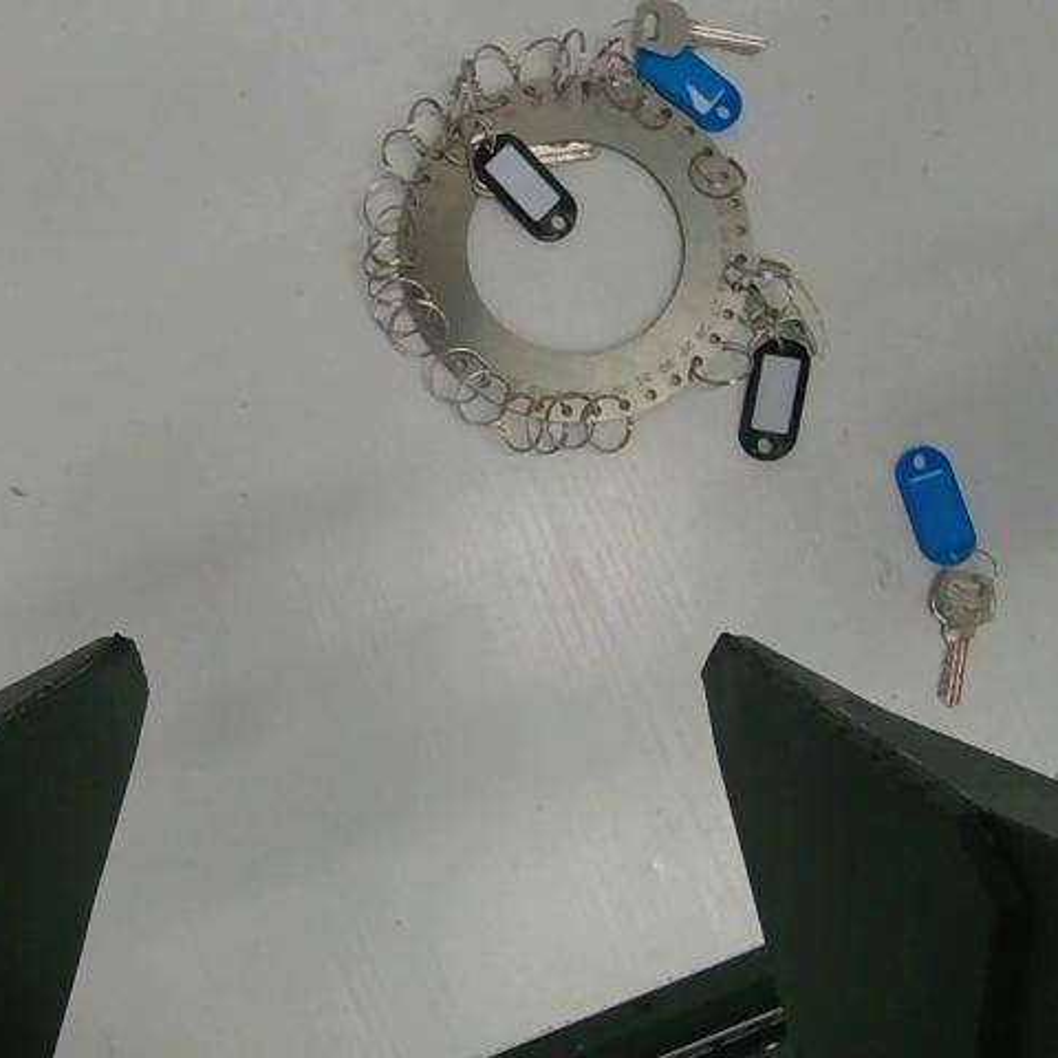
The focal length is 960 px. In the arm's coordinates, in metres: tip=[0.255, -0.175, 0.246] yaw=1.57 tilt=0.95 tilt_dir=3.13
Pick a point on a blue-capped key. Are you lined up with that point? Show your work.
Blue-capped key: pixel (924, 472)
Spot straight below the gripper: (428, 625)
Error right in the image ≈ 0.196 m
Error up in the image ≈ 0.060 m
Image right, in the arm's axes = (cos(yaw), sin(yaw)) = (cos(1.57), sin(1.57)) = (0.001, 1.000)
Image up, in the arm's axes = (-sin(yaw), cos(yaw)) = (-1.000, 0.001)
Move = error right · image right + error up · image up = 0.196 · (0.001, 1.000) + 0.060 · (-1.000, 0.001) = (-0.060, 0.196) m
Target = tip + move = (0.255, -0.175) + (-0.060, 0.196) = (0.195, 0.021) m
Length of the move = √((-0.060)² + 0.196²) = 0.205 m
Lined up (within 0.02 m)? 0.205 ≥ 0.02, so no
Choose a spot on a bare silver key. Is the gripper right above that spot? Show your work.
Bare silver key: pixel (962, 600)
Spot straight below the gripper: (428, 625)
Error right in the image ≈ 0.211 m
Error up in the image ≈ 0.010 m
Image right, in the arm's axes = (cos(yaw), sin(yaw)) = (cos(1.57), sin(1.57)) = (0.001, 1.000)
Image up, in the arm's axes = (-sin(yaw), cos(yaw)) = (-1.000, 0.001)
Move = error right · image right + error up · image up = 0.211 · (0.001, 1.000) + 0.010 · (-1.000, 0.001) = (-0.010, 0.211) m
Target = tip + move = (0.255, -0.175) + (-0.010, 0.211) = (0.245, 0.036) m
Length of the move = √((-0.010)² + 0.211²) = 0.211 m
Lined up (within 0.02 m)? 0.211 ≥ 0.02, so no
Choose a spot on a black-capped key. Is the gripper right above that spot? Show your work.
Black-capped key: pixel (508, 166)
Spot straight below the gripper: (428, 625)
Error right in the image ≈ 0.031 m
Error up in the image ≈ 0.181 m
Image right, in the arm's axes = (cos(yaw), sin(yaw)) = (cos(1.57), sin(1.57)) = (0.001, 1.000)
Image up, in the arm's axes = (-sin(yaw), cos(yaw)) = (-1.000, 0.001)
Move = error right · image right + error up · image up = 0.031 · (0.001, 1.000) + 0.181 · (-1.000, 0.001) = (-0.181, 0.031) m
Target = tip + move = (0.255, -0.175) + (-0.181, 0.031) = (0.074, -0.144) m
Length of the move = √((-0.181)² + 0.031²) = 0.184 m
Lined up (within 0.02 m)? 0.184 ≥ 0.02, so no
